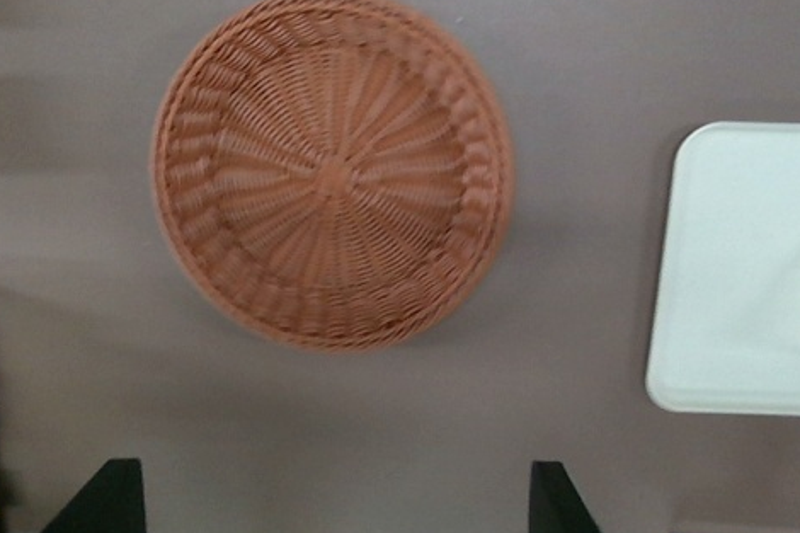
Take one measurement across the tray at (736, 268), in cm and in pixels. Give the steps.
Actual span ≈ 26.8 cm
Edge pixels: (788, 413), (794, 124)
Apparent span = √((794 - 788)² + (413 - 124)²) = 289 px
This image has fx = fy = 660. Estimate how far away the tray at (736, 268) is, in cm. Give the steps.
Depth = focal length · actual span / apparent span = 660 · 26.8 / 289 = 61.2 cm
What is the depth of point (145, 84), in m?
0.57
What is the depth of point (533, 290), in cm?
60.4
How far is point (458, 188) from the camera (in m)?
0.57
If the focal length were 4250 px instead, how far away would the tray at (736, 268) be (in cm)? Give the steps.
Depth = focal length · actual span / apparent span = 4250 · 26.8 / 289 = 394.1 cm
